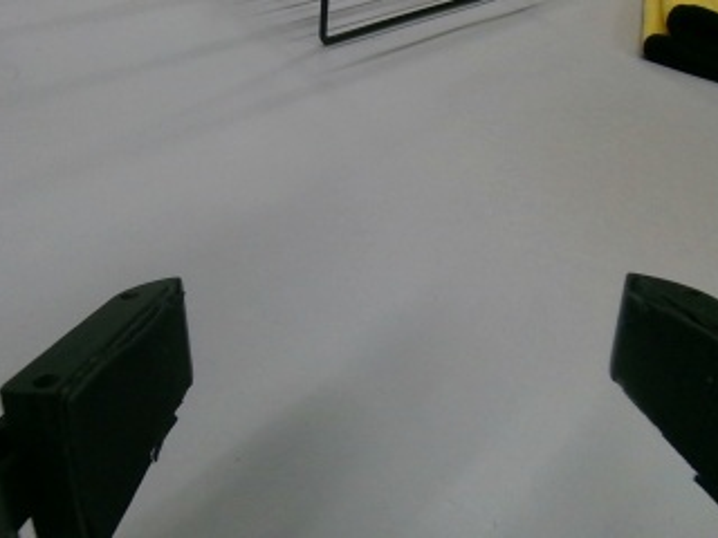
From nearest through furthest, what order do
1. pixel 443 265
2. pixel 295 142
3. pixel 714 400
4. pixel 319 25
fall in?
pixel 714 400 → pixel 443 265 → pixel 295 142 → pixel 319 25

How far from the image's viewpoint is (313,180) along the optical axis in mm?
212

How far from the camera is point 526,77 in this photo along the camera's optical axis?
0.29m

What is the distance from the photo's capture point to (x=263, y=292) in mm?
172

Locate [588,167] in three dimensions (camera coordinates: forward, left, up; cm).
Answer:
(24.5, -11.5, 5.1)

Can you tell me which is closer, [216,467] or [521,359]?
[216,467]

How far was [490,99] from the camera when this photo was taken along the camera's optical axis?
10.73 inches

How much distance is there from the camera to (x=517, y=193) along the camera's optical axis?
0.22 meters

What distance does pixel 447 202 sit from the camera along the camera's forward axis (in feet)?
0.70

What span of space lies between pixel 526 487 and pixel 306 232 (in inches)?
4.58

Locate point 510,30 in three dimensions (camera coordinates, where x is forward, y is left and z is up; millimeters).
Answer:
(335, -104, 164)

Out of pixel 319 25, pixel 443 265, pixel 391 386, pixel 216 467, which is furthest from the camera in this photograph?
pixel 319 25

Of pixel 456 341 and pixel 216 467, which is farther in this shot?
pixel 456 341

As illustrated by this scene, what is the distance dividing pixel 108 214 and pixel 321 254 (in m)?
0.08

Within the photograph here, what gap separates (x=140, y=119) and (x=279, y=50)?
9.6 centimetres

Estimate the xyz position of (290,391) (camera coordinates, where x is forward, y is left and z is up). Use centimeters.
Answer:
(15.0, 2.1, -3.8)

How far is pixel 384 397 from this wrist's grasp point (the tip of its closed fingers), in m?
0.05

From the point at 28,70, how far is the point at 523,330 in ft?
0.86

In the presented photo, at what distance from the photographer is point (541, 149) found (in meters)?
0.25

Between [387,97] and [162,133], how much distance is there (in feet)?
0.38

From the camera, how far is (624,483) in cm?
14.5

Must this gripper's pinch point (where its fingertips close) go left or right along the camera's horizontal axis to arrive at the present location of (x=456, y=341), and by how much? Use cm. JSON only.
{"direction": "right", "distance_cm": 2.6}

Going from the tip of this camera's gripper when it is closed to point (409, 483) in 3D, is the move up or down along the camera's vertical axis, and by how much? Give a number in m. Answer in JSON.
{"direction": "down", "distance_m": 0.053}

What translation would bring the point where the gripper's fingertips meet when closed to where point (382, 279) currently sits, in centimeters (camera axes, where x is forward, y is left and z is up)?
(6.9, -0.1, 0.4)

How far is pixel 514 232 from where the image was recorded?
0.21 meters

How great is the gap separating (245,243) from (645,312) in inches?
5.44

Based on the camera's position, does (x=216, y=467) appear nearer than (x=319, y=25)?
Yes
